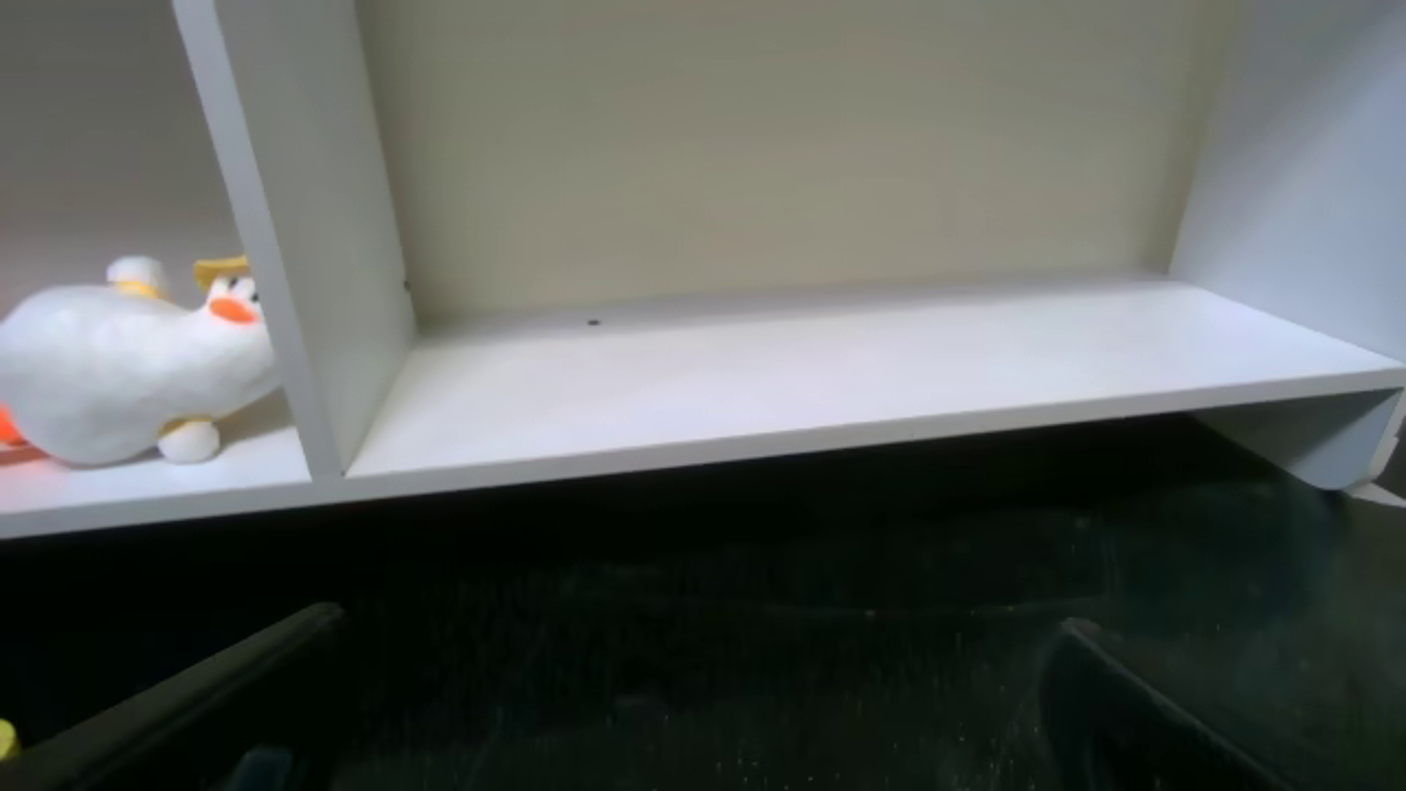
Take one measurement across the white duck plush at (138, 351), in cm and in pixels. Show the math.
Physical size: about 8.5 cm
Endpoints: (138, 258), (138, 453)
Size in the image = 453 - 258 = 195 px
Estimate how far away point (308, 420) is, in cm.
28.7
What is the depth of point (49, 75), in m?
0.36
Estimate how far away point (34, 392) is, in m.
0.28
